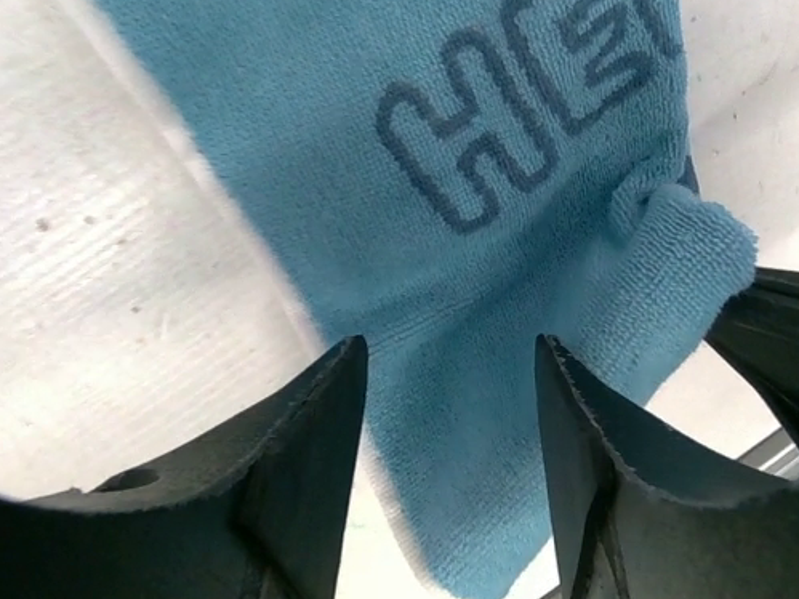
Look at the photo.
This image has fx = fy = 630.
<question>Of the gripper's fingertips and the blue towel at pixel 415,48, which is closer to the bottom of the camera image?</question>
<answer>The gripper's fingertips.</answer>
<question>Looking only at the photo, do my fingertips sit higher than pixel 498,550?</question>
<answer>Yes.</answer>
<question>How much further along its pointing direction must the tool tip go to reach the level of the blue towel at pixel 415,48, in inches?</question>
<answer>2.0 inches.</answer>
